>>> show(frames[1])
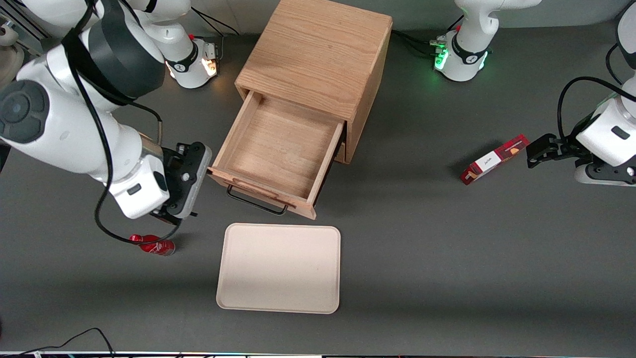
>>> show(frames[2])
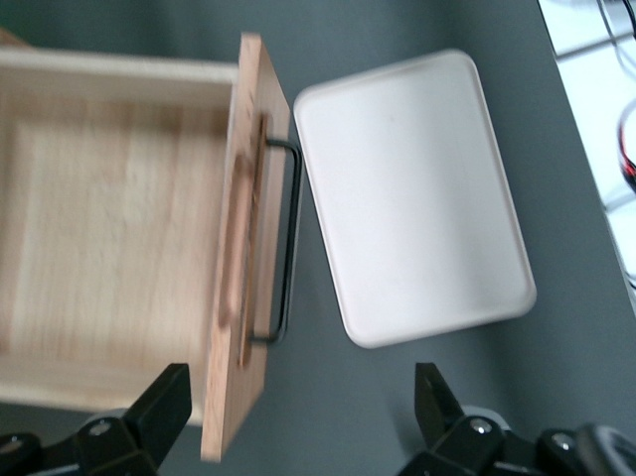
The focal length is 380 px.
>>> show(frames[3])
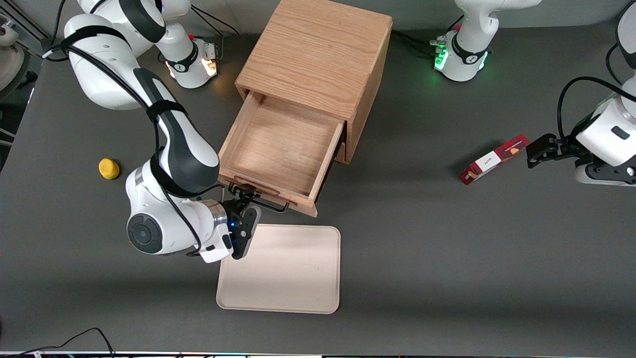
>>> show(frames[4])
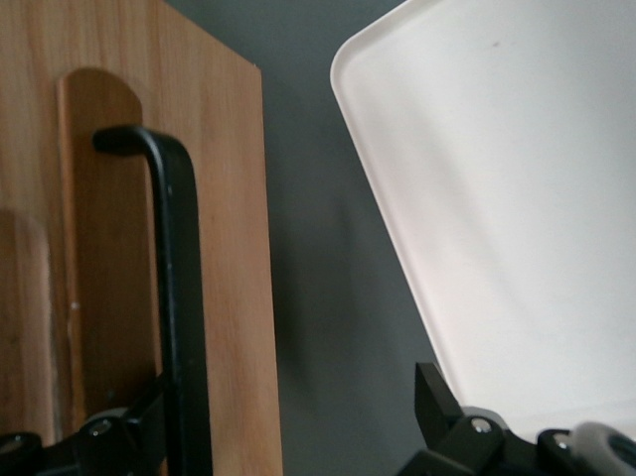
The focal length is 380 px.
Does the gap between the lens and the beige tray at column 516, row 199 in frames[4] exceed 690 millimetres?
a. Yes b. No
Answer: b
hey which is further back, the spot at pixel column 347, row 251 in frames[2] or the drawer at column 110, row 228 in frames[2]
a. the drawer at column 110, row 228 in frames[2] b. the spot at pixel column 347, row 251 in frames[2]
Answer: b
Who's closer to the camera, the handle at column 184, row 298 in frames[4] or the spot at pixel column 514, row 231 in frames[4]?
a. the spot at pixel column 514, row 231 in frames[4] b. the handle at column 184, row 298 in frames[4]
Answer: b
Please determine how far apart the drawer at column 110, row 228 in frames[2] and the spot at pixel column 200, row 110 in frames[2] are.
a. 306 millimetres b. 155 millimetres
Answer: b
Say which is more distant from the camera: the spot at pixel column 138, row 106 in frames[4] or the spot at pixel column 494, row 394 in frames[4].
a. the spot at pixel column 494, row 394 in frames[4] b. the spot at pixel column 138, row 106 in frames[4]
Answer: a
